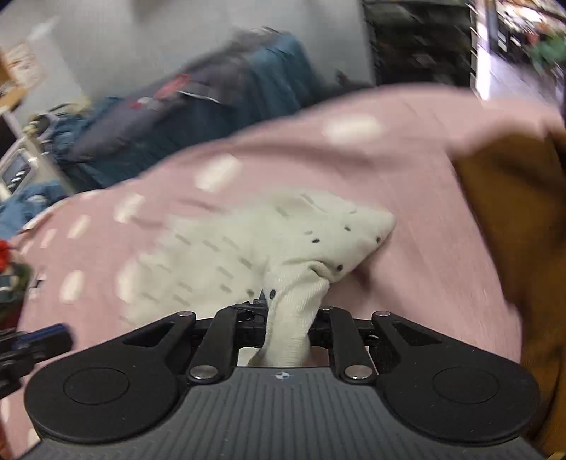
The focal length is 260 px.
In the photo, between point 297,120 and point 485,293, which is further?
point 297,120

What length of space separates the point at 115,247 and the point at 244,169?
226 millimetres

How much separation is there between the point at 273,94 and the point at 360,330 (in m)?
0.851

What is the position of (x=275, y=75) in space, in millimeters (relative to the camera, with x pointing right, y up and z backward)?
(-24, 503, -762)

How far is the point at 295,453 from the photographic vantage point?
0.033 m

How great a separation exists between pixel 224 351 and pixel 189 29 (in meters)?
1.699

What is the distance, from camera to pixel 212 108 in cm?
74.2

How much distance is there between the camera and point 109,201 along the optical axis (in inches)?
18.51

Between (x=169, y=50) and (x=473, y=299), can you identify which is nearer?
(x=473, y=299)

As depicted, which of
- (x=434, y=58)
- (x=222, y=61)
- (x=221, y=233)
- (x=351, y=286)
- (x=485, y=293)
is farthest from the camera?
(x=222, y=61)

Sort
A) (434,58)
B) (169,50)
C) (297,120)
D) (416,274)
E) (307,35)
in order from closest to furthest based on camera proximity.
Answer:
1. (416,274)
2. (297,120)
3. (434,58)
4. (307,35)
5. (169,50)

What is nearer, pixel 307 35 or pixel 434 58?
pixel 434 58

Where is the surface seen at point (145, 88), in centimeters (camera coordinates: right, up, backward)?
(-99.4, 100.9, -151.4)

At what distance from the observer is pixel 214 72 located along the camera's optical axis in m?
0.689

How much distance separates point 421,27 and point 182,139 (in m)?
0.868

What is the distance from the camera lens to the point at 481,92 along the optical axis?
0.539 metres

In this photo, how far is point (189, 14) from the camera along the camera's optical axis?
3.453ft

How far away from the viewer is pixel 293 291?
96mm

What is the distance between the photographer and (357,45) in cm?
97.3

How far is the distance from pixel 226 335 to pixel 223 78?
0.801m

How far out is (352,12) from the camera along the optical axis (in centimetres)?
84.5

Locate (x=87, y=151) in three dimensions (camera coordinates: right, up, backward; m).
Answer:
(-1.134, 0.448, -1.162)

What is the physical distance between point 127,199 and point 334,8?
115.5cm
